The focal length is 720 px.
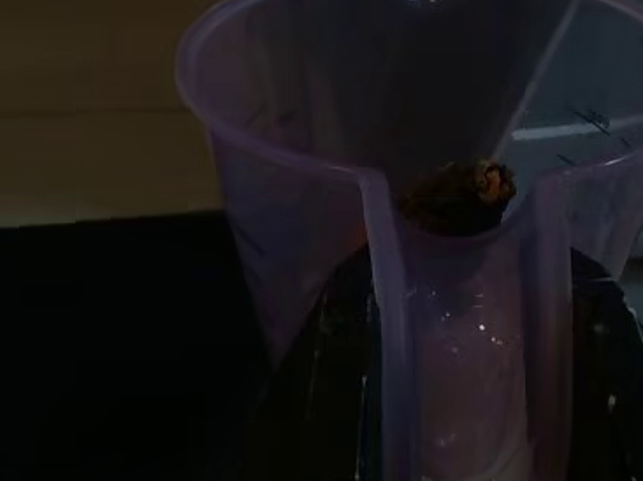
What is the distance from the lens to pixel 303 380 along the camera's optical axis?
7.6 cm

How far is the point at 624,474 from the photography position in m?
0.07

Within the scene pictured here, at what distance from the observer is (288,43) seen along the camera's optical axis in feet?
0.55

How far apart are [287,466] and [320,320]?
0.75 inches

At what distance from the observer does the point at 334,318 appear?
3.24 inches

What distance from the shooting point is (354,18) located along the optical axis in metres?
0.17

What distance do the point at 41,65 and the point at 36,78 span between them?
0.02 m

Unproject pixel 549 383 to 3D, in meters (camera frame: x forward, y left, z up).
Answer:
(0.079, -0.026, -0.016)

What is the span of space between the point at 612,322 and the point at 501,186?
0.214 feet

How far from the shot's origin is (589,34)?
0.15 m

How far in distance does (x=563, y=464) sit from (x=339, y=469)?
0.091 ft

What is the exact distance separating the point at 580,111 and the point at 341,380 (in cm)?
10.7

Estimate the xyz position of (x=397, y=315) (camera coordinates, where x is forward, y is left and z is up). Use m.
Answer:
(0.082, -0.009, -0.008)

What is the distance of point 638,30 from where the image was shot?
133 millimetres

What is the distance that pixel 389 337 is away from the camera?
0.266ft

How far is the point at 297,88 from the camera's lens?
0.17m

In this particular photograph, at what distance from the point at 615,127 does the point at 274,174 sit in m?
0.08

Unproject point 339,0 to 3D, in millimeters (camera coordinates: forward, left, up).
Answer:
(168, -4, 58)
